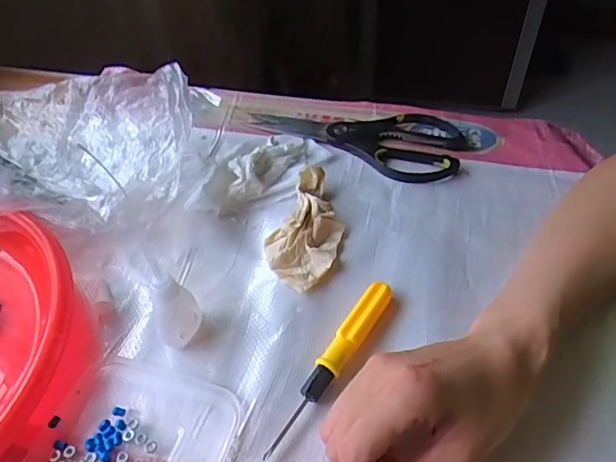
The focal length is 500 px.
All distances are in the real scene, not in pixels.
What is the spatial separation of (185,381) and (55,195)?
0.677 ft

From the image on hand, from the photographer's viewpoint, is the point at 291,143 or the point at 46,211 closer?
the point at 46,211

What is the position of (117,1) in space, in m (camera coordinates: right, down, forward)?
(-0.433, -0.520, 1.129)

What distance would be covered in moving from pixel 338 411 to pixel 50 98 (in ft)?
1.343

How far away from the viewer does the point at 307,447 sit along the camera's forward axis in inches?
12.19

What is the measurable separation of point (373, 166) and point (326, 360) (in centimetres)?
21.7

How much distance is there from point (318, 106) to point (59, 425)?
1.312 feet

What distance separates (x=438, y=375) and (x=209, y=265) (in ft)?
0.733

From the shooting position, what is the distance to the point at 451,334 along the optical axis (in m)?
0.359

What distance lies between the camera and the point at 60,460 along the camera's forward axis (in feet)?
0.992

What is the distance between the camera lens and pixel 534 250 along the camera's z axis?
1.183 ft

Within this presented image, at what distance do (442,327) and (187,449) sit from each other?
192 millimetres

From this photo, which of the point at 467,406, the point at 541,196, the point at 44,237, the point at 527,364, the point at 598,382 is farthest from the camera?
the point at 541,196

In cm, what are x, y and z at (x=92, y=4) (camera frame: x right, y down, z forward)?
(-49.9, -52.5, 115.4)

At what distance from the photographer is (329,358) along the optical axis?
32.9 centimetres

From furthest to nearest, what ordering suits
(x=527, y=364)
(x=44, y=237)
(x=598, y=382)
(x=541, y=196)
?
(x=541, y=196)
(x=44, y=237)
(x=598, y=382)
(x=527, y=364)

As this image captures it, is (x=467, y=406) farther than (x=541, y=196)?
No

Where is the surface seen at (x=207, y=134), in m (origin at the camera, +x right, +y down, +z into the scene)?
(-0.108, -0.103, 0.532)

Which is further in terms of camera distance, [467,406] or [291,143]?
[291,143]

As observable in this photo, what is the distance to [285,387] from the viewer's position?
1.092 feet

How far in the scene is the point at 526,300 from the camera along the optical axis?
31.5 centimetres

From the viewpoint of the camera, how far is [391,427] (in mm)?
242

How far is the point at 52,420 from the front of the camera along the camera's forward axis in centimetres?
32.0
